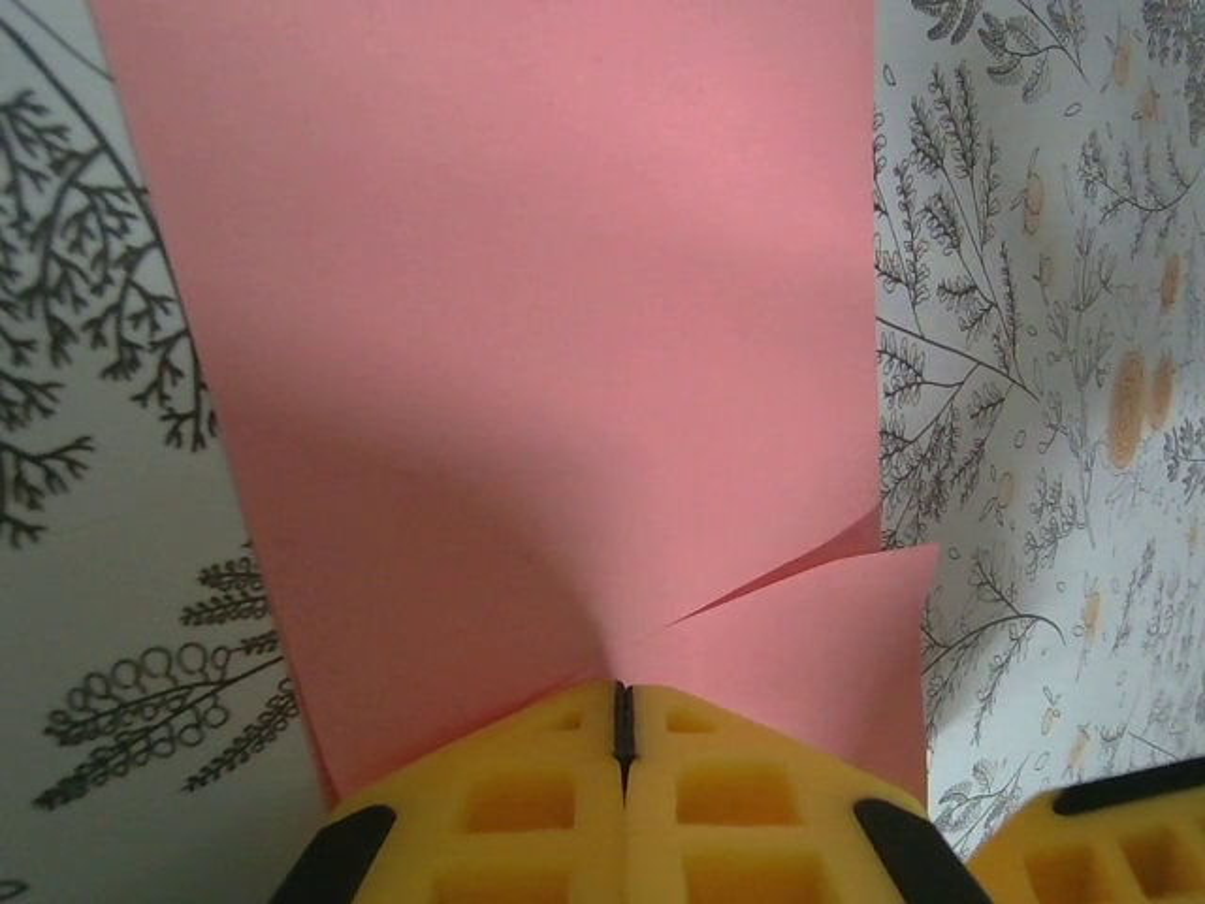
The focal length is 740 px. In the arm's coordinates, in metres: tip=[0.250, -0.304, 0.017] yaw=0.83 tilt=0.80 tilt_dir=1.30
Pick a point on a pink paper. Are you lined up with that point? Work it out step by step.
Pink paper: pixel (524, 277)
Spot straight below the gripper: (604, 711)
Offset right in the picture ≈ -0.011 m
Offset up in the picture ≈ 0.055 m
Picture right, in the arm's axes = (cos(yaw), sin(yaw)) = (cos(0.83), sin(0.83)) = (0.675, 0.738)
Picture up, in the arm's axes = (-sin(yaw), cos(yaw)) = (-0.738, 0.675)
Move = offset right * picture right + offset up * picture up = -0.011 * (0.675, 0.738) + 0.055 * (-0.738, 0.675) = (-0.048, 0.029) m
Goal = tip + move = (0.250, -0.304) + (-0.048, 0.029) = (0.202, -0.275) m
Length of the move = sqrt((-0.048)^2 + 0.029^2) = 0.056 m
Lined up (within 0.02 m)? 0.056 >= 0.02, so no
